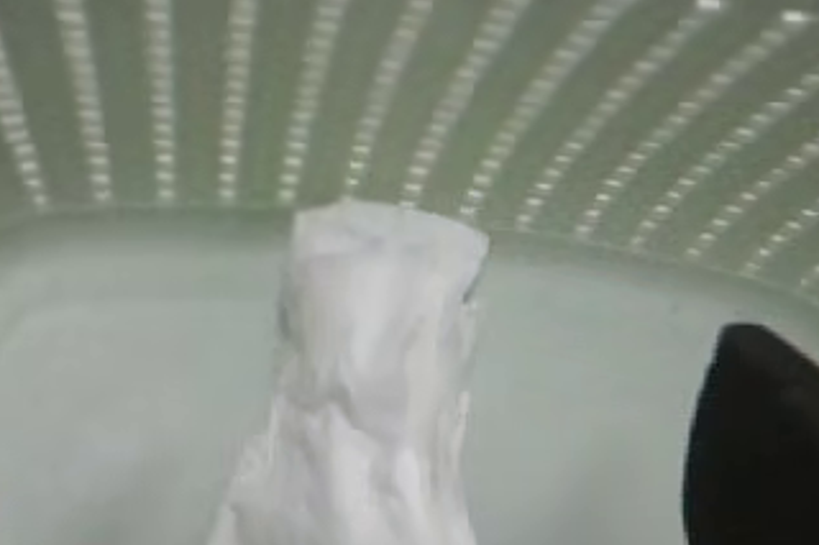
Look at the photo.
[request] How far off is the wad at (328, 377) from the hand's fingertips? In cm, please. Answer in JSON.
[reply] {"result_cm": 7.5}
